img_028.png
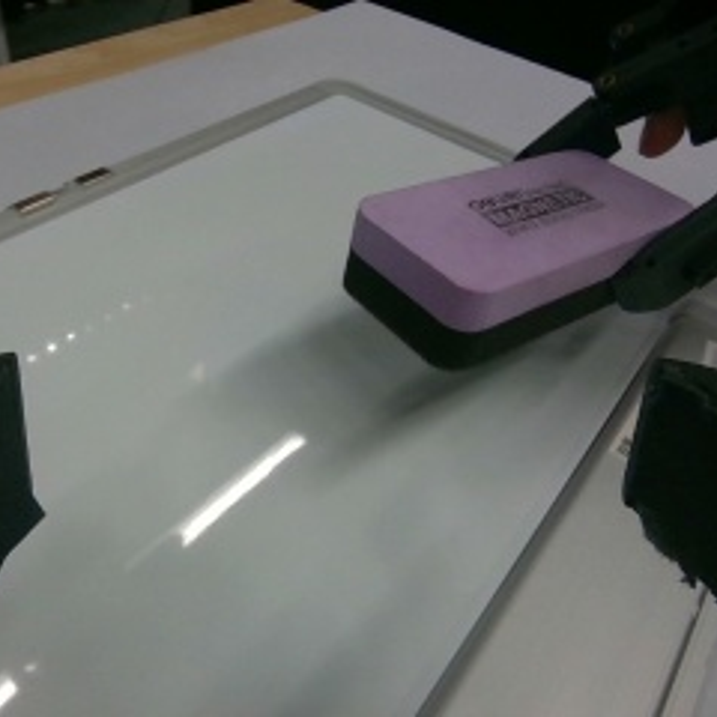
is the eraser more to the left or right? right
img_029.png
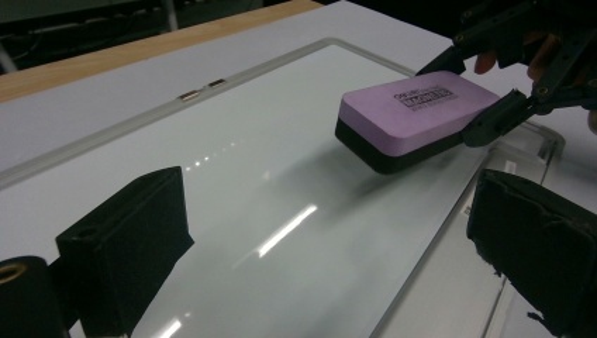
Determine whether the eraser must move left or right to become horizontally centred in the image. left
